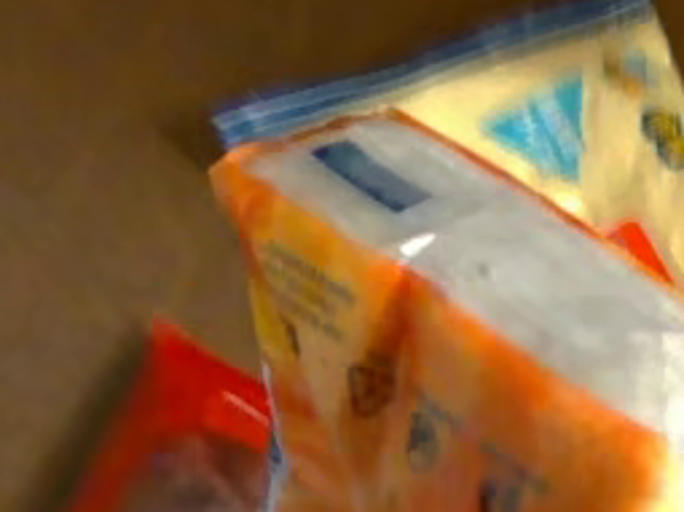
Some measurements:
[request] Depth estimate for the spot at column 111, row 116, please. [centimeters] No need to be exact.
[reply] 27 cm.
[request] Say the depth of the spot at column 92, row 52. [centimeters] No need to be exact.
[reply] 27 cm.
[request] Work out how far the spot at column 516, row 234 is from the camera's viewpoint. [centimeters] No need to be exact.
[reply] 8 cm.
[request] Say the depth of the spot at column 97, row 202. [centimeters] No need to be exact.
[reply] 26 cm.
